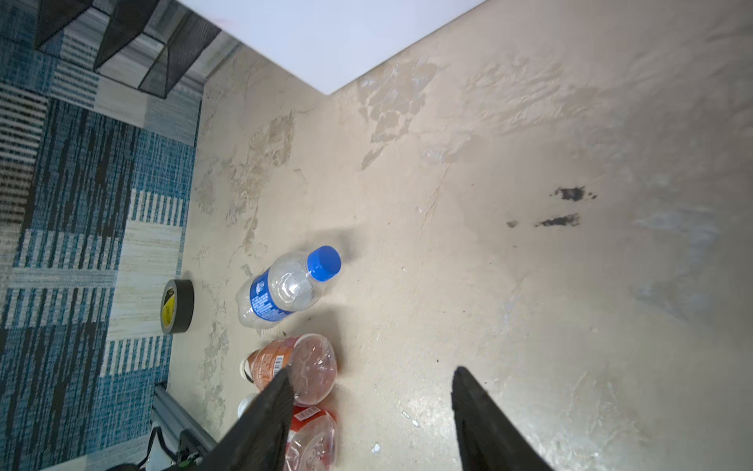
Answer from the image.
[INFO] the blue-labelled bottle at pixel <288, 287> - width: 5.4 cm
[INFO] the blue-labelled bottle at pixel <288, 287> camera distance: 26.3 cm
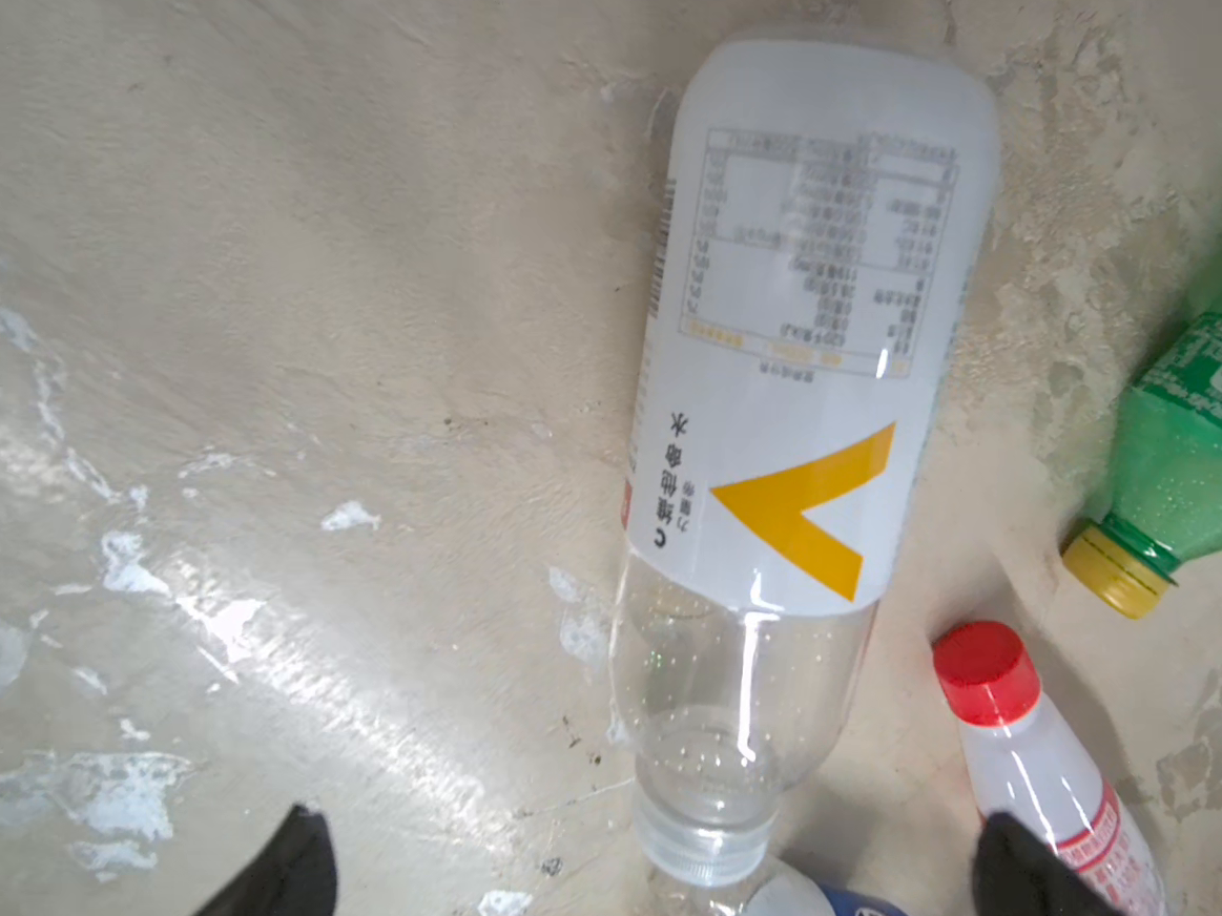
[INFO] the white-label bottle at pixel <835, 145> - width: 5.9 cm
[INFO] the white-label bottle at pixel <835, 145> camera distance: 12.2 cm
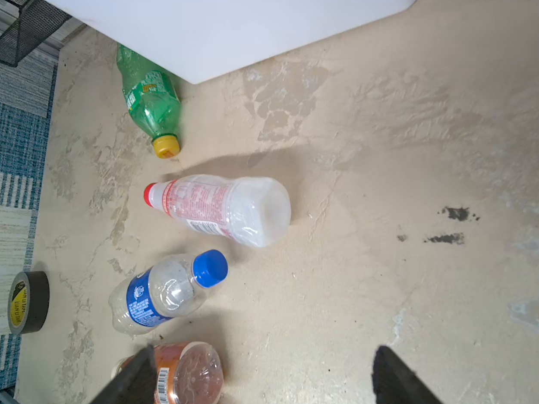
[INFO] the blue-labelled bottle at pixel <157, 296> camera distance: 27.9 cm
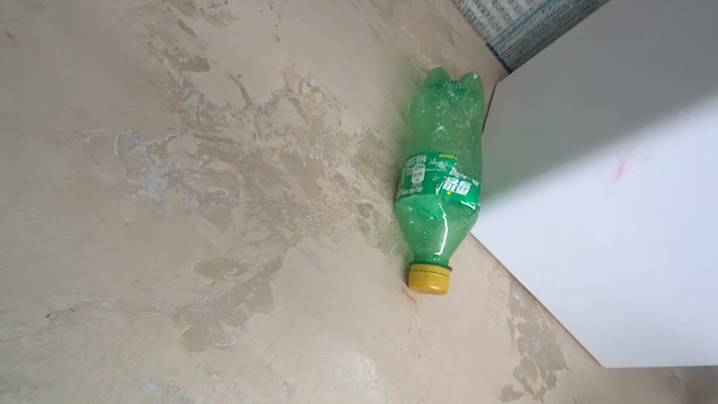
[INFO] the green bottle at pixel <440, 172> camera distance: 31.1 cm
